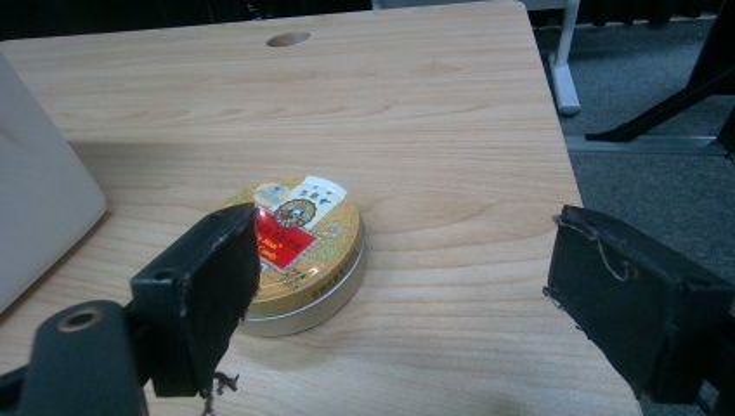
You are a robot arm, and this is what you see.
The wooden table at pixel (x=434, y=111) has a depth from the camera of 26 centimeters.
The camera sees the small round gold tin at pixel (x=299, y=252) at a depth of 14 centimeters.
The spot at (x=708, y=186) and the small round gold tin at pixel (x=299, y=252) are 128 centimeters apart.
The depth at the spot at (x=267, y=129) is 27 centimeters.
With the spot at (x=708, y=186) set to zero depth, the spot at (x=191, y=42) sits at -55 centimeters.
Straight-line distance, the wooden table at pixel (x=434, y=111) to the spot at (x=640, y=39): 206 centimeters.
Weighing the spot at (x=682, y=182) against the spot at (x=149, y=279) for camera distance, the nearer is the spot at (x=149, y=279).
